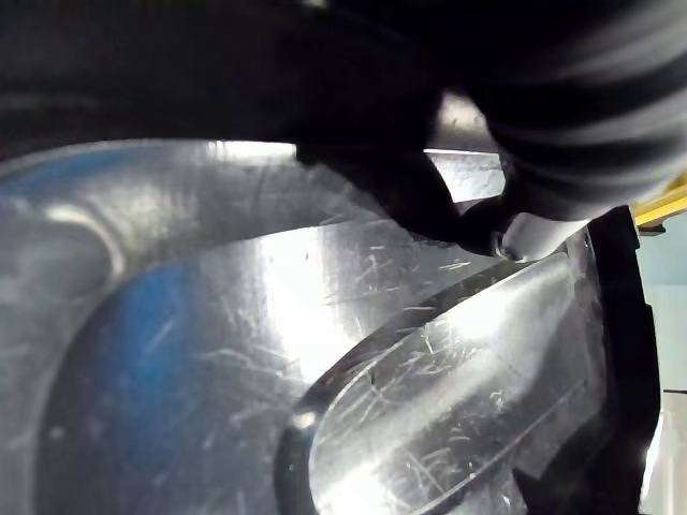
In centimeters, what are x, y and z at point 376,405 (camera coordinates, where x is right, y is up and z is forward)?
(0.7, -3.5, 9.2)

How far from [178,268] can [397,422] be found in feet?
0.23

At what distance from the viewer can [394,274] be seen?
0.09 m

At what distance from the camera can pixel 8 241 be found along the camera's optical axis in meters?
0.05

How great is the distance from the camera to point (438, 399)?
10.6 cm

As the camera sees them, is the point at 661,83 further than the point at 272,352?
No

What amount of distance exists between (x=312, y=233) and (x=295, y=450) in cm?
5.1

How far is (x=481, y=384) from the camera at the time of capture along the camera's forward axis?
11.7 cm

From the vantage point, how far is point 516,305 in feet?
0.42

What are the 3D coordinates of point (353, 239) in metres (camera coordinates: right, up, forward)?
(0.001, 0.010, 0.086)

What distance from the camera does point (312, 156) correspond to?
7.9cm

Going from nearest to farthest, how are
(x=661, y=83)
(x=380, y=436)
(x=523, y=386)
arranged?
(x=661, y=83), (x=380, y=436), (x=523, y=386)

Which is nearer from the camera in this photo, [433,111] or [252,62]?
[252,62]

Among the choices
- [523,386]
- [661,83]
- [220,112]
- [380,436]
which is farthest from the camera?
[523,386]

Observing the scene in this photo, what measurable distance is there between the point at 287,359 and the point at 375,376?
0.088ft

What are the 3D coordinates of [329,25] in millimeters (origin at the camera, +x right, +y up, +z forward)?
(-4, 42, 56)

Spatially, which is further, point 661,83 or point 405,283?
point 405,283

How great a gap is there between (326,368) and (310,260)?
2.7 cm

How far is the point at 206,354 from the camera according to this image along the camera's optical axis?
0.225 ft

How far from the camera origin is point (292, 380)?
79 mm

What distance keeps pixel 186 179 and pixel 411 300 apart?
0.213 ft

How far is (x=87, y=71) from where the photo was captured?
50 mm
